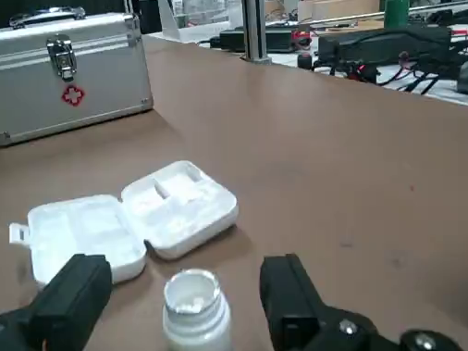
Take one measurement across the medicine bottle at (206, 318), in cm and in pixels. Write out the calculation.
Real size ≈ 3.2 cm
Edge pixels: (163, 324), (230, 316)
Apparent size = √((230 − 163)² + (324 − 316)²) = 67 px
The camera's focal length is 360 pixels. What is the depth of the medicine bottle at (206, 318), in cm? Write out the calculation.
Depth = focal length × real size ÷ apparent size = 360 × 3.2 ÷ 67 = 17.2 cm
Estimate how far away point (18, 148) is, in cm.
52.2
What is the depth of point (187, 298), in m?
0.170
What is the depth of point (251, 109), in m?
0.559
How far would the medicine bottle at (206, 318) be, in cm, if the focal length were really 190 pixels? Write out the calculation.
Depth = focal length × real size ÷ apparent size = 190 × 3.2 ÷ 67 = 9.1 cm
